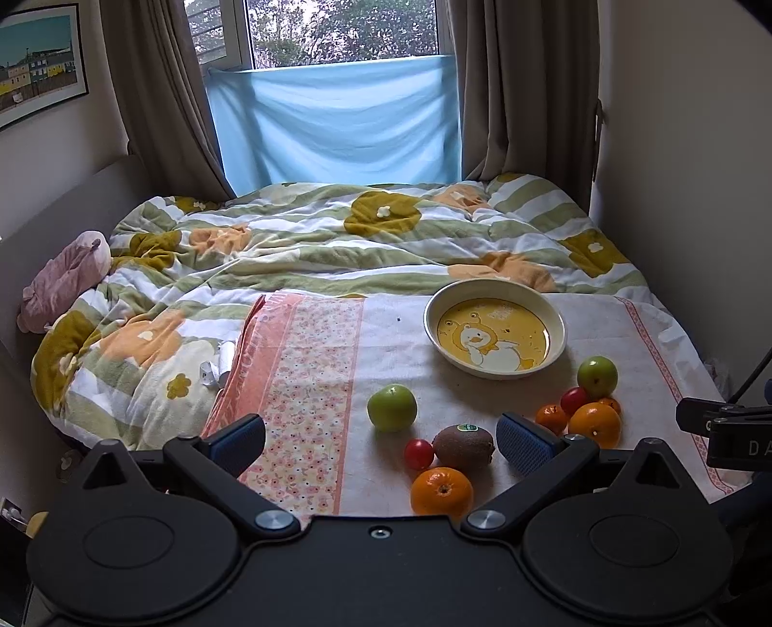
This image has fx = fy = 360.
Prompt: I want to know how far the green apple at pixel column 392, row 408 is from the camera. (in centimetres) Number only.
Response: 37.2

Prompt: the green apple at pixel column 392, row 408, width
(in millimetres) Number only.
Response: 52

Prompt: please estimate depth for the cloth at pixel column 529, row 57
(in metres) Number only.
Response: 0.974

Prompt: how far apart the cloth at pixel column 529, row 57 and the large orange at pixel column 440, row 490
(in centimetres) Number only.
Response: 146.3

